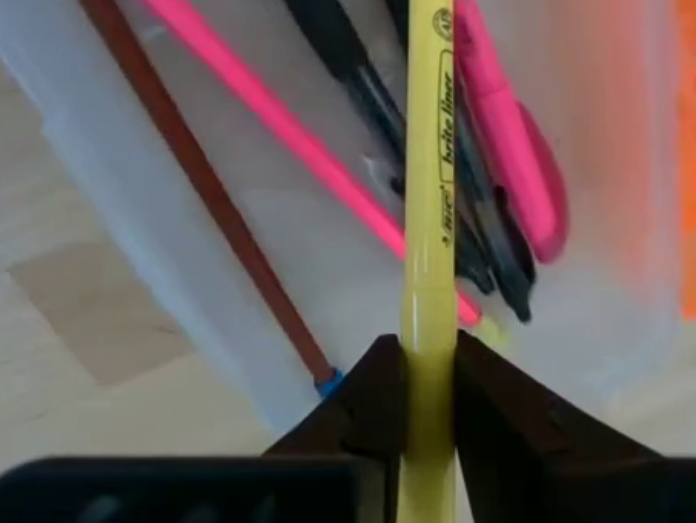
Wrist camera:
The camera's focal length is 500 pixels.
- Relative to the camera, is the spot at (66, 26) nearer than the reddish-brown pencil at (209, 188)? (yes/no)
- yes
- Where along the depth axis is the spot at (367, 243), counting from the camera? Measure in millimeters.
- roughly 162 mm
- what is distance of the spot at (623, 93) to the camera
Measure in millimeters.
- roughly 160 mm
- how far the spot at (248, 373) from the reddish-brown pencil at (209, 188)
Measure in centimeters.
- roughly 6.3 cm
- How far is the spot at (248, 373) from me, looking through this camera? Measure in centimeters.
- roughly 16.7 cm
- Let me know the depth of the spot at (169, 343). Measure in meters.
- roughly 0.164 m
